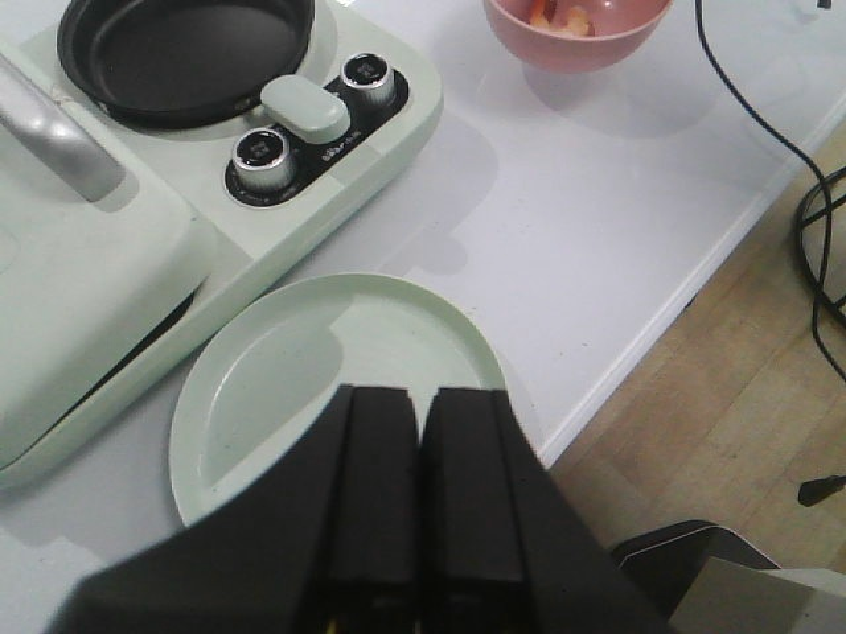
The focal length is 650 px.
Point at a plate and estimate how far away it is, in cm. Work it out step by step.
Location: (360, 329)
Edge pixels: (171, 432), (458, 311)
Apparent size = √((458 − 171)² + (432 − 311)²) = 311 px
Real size ≈ 17.1 cm
Distance from the camera = focal length × real size / apparent size = 650 × 17.1 / 311 = 35.7 cm
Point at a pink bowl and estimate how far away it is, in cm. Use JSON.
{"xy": [571, 49], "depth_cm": 41.4}
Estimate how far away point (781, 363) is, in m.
1.244
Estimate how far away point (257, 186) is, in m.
0.369
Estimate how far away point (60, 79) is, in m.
0.420
